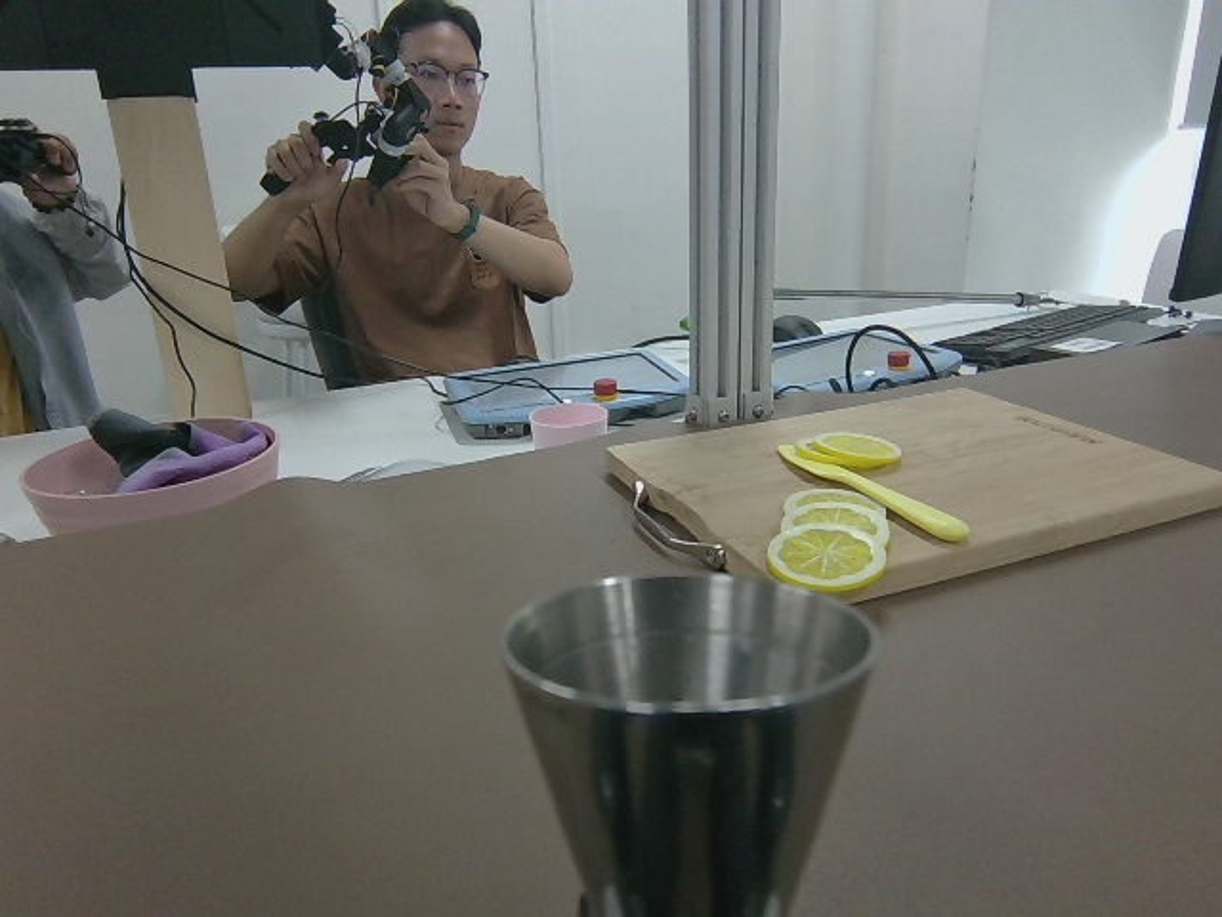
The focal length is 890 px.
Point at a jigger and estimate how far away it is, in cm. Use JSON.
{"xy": [718, 721], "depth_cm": 13.8}
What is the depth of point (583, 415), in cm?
86.9
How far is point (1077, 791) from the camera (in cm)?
31.9
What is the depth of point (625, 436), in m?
0.697
